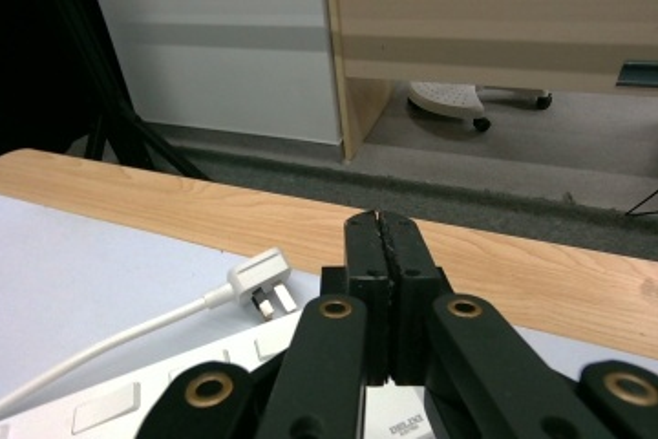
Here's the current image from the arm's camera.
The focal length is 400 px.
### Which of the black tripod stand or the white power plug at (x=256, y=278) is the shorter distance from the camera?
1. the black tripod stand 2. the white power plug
2.

